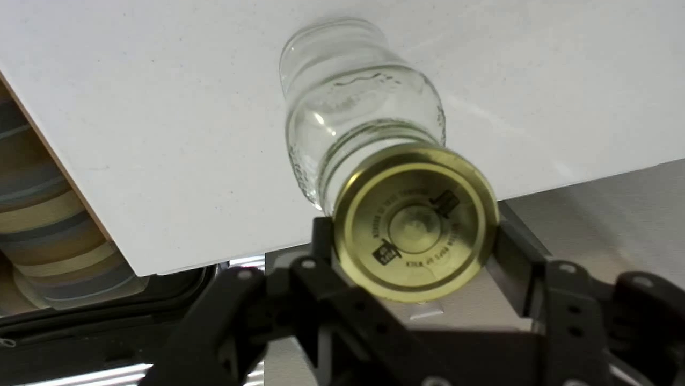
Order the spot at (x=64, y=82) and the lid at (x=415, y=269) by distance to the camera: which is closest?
the lid at (x=415, y=269)
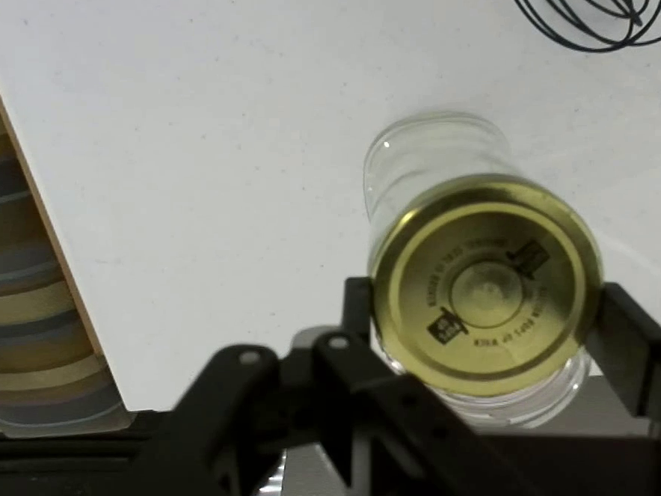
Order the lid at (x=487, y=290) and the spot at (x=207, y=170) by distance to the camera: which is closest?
the lid at (x=487, y=290)
